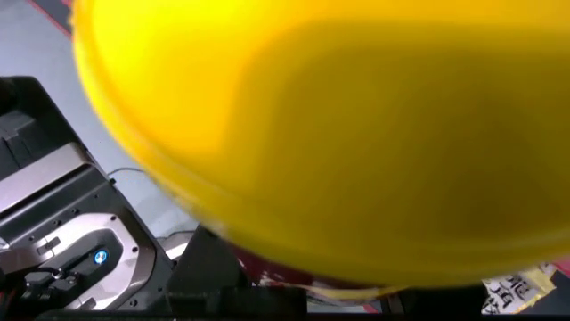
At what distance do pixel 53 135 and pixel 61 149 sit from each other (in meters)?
0.03

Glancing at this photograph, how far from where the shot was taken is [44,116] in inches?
21.57

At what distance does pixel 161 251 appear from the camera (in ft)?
2.01

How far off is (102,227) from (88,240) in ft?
0.10

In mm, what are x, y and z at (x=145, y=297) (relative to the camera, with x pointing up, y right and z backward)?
(-267, -274, -583)

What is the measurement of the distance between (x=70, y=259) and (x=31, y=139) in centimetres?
22.9

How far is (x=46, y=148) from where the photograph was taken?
1.746ft

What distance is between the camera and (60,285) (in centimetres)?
51.7

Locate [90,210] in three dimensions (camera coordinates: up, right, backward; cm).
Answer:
(-9.2, -36.9, -56.1)

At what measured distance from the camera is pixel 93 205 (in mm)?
563

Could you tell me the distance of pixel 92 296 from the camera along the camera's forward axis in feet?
1.78

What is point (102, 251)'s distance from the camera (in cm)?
56.9

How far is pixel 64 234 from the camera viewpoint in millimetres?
535

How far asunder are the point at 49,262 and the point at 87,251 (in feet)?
0.19

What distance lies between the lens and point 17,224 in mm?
494

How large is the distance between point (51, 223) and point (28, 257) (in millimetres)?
61

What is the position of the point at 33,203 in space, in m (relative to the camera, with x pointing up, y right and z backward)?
(-0.070, -0.432, -0.507)

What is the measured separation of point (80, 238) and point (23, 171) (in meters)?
0.15
